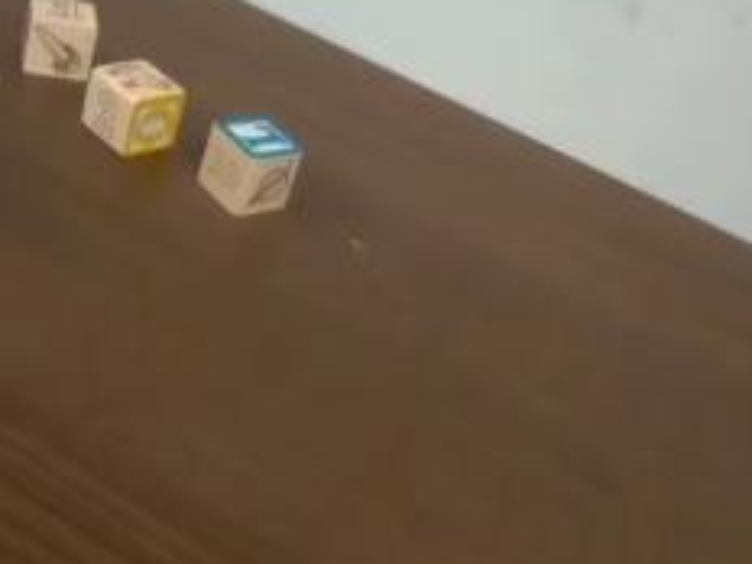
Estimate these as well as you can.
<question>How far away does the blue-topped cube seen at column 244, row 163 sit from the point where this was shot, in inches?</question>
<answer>roughly 17.7 in</answer>
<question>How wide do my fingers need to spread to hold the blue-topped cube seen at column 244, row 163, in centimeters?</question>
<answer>roughly 3.9 cm</answer>
